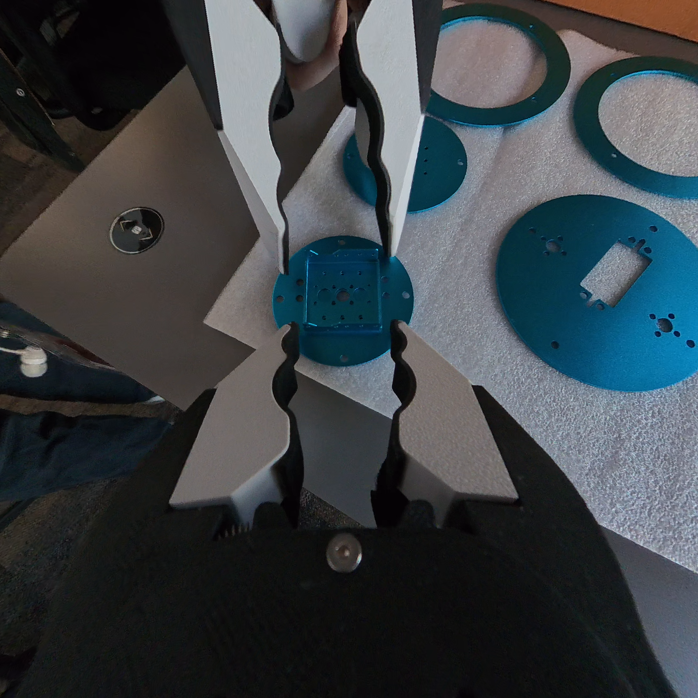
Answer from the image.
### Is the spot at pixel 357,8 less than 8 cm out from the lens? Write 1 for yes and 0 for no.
0

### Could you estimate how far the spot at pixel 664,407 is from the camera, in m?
Around 0.149 m

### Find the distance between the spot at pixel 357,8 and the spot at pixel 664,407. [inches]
Around 9.2 in

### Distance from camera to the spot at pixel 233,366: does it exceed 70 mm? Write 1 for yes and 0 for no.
1

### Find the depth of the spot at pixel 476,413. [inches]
Around 3.3 in

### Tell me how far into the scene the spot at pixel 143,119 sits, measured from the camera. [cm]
Around 21.1 cm

